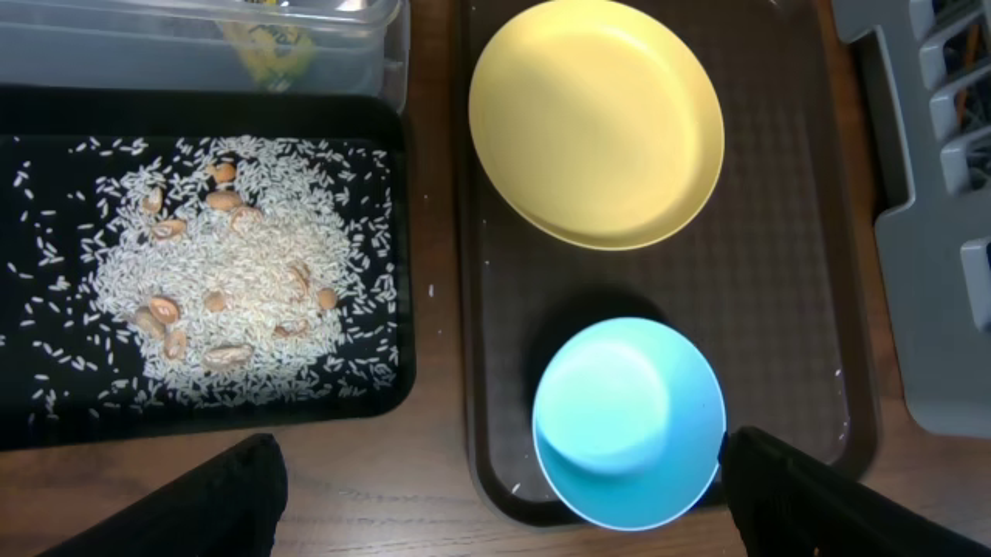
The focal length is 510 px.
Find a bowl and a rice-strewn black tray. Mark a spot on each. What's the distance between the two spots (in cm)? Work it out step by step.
Bowl: at (627, 404), depth ≈ 32.7 cm
Rice-strewn black tray: at (53, 118), depth ≈ 28.2 cm
Gap across the image ≈ 37.8 cm
Depth gap = 32.7 - 28.2 = 4.5 cm
Total distance = √(gap across the image² + depth gap²) = √(37.8² + 4.5²) = 38.1 cm
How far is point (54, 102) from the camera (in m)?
0.271
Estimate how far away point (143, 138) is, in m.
0.302
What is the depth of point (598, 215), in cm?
35.0
